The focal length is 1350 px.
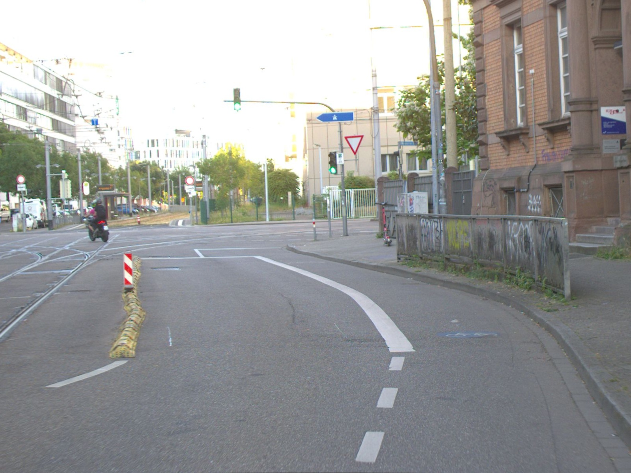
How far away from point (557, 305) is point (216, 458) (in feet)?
32.5

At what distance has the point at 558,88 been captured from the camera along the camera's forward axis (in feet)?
90.0

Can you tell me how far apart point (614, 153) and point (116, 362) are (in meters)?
14.1

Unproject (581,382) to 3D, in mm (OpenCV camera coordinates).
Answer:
(2237, 1220, 11379)

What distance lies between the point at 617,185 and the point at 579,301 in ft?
26.8

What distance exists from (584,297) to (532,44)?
39.9 feet

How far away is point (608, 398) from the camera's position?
32.6ft

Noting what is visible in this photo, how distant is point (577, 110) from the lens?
27223mm

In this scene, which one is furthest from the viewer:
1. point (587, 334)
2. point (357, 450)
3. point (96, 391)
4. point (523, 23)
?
point (523, 23)

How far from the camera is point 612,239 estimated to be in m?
23.4

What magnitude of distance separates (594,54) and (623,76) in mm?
659

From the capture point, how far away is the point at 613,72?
24.7 m

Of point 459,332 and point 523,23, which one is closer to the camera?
point 459,332

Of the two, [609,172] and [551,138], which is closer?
[609,172]

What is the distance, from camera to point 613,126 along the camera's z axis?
24.7m

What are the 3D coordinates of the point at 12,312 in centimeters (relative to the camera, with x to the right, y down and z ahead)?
(-446, 111, 1992)

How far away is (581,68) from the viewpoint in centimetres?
2489

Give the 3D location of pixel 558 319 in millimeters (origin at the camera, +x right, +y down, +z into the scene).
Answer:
(2858, 973, 15897)

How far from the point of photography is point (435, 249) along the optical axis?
2683 centimetres

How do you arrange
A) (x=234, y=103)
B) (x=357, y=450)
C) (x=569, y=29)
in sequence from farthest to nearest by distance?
(x=234, y=103) → (x=569, y=29) → (x=357, y=450)

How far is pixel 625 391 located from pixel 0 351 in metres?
7.38

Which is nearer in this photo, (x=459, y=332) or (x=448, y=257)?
(x=459, y=332)

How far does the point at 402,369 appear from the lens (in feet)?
40.4
